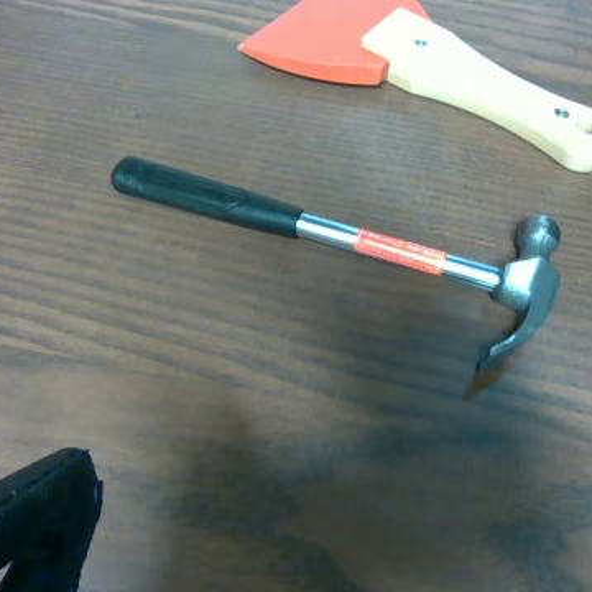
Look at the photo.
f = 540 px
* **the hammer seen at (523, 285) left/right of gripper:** right
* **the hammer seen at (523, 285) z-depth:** 19.5 cm
